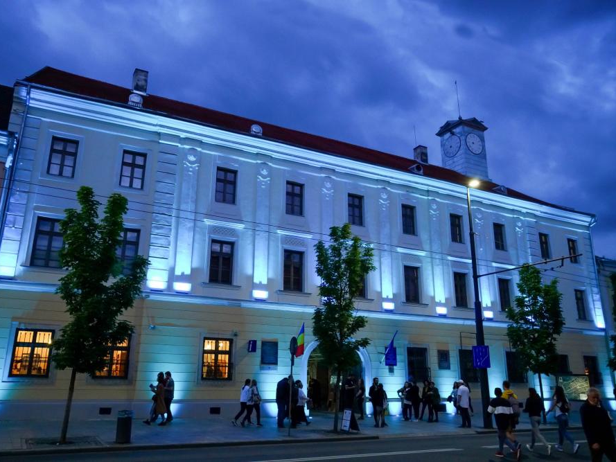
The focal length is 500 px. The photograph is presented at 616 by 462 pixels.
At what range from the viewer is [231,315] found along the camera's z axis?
21146 mm

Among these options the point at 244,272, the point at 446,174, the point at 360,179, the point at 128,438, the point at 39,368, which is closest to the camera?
the point at 128,438

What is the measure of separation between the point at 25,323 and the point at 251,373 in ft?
28.8

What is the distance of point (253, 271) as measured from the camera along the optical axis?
22193 millimetres

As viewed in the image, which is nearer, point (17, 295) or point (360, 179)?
point (17, 295)

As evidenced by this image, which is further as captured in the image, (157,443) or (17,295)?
(17,295)

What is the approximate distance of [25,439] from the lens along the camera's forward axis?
12586 mm

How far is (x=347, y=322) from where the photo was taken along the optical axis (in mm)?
17732

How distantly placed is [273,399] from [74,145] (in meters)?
13.4

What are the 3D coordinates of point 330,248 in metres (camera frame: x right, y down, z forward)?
(0.86, 0.65, 18.91)

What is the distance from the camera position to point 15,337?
17543mm

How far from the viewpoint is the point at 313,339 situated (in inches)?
901

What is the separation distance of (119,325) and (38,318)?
20.6 ft

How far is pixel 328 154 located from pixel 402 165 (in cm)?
847

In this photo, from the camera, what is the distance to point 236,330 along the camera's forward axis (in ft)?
69.1

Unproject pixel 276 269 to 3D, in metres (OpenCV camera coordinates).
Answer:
(-1.45, 1.76, 22.74)

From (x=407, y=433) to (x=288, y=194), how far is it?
12.3 m

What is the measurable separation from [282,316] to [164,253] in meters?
5.82

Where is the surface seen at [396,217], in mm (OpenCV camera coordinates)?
(4781, -747, 27110)

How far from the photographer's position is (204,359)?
20.4 m

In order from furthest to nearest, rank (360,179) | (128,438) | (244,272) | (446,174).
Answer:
(446,174) → (360,179) → (244,272) → (128,438)

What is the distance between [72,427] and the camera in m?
15.4

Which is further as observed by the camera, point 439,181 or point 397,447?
point 439,181
